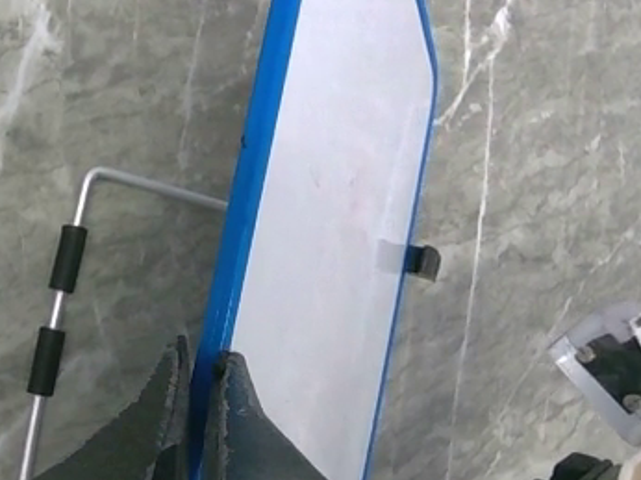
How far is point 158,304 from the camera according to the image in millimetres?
303

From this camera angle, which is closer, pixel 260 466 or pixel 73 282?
pixel 260 466

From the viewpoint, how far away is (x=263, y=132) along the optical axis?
0.490 ft

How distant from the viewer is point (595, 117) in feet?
1.570

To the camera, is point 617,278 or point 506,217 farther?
point 617,278

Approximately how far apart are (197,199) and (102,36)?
7.8 centimetres

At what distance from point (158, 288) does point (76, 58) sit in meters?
0.100

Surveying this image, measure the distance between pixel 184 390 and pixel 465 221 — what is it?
31.1 cm

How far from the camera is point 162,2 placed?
1.017 feet

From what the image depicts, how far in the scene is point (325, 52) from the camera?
180mm

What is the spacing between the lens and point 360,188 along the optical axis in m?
0.238

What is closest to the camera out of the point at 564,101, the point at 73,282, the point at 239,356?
the point at 239,356

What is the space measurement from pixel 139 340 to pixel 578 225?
292mm

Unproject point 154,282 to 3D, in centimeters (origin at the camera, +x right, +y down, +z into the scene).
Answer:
(-7.0, 1.8, 30.2)

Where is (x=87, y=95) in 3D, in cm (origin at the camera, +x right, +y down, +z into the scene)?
(-9.5, -5.9, 28.9)

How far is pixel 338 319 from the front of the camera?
0.233 meters

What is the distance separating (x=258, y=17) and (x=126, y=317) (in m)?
0.150

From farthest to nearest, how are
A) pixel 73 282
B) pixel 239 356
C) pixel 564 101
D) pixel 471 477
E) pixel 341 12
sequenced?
pixel 564 101, pixel 471 477, pixel 73 282, pixel 341 12, pixel 239 356

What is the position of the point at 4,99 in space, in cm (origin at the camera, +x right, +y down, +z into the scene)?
(-12.1, -5.4, 27.0)

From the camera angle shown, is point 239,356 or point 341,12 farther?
point 341,12

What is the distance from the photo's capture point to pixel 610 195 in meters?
0.485

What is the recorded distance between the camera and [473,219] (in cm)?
41.3

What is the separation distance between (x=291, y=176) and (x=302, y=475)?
9.4cm
